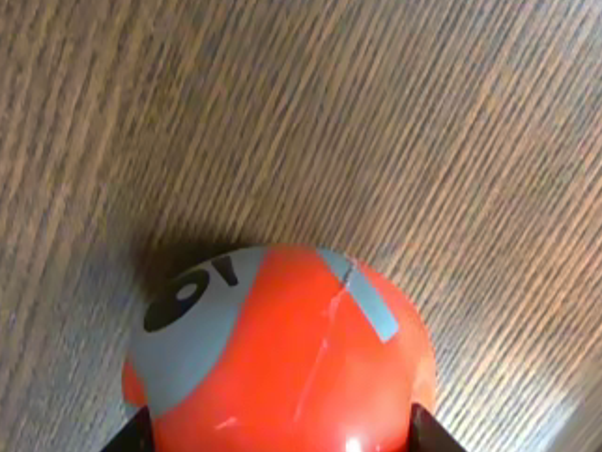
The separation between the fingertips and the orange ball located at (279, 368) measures 2.1cm.
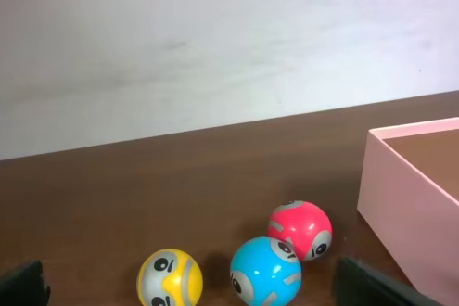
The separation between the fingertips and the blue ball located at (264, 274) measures 15.6cm.
